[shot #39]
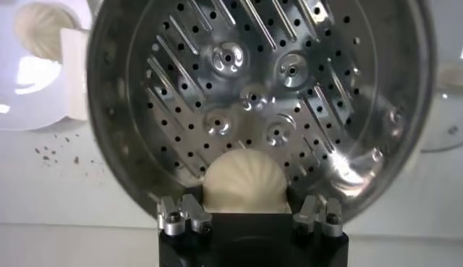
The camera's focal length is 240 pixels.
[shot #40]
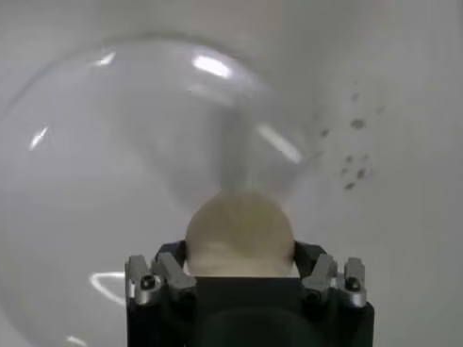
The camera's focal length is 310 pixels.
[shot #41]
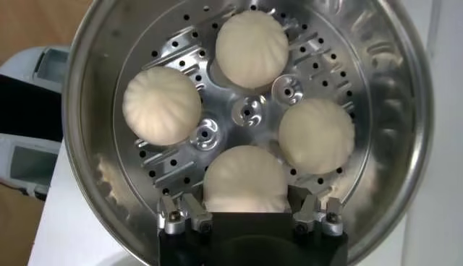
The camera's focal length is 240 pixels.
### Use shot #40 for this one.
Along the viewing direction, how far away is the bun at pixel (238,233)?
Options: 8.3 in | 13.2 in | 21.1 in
8.3 in

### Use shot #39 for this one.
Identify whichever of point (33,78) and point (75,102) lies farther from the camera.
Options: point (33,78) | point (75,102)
point (33,78)

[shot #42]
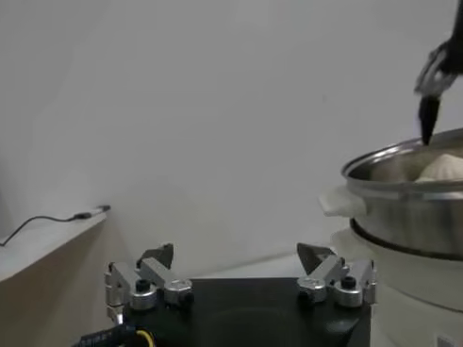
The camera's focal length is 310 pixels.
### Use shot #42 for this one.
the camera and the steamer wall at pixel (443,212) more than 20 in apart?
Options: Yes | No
No

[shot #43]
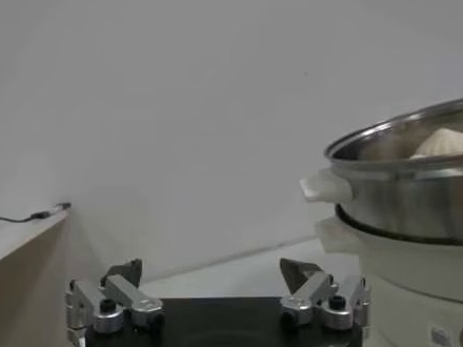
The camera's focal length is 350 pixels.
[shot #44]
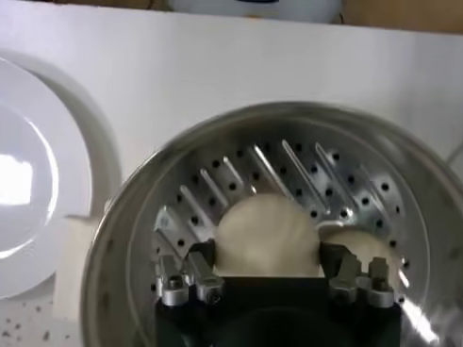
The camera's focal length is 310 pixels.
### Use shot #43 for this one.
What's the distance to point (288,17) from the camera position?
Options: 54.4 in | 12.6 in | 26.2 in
26.2 in

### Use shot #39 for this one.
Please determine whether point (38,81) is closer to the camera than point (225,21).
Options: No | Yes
No

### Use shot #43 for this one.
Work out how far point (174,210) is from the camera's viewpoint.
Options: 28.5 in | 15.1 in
28.5 in

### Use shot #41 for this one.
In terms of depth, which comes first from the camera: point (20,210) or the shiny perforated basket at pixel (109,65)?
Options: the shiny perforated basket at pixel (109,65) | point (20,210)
the shiny perforated basket at pixel (109,65)

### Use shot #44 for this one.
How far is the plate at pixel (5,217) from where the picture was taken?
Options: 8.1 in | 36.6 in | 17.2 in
17.2 in

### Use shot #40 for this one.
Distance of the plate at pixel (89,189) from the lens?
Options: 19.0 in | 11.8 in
11.8 in

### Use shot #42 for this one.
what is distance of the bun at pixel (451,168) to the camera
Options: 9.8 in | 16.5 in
16.5 in

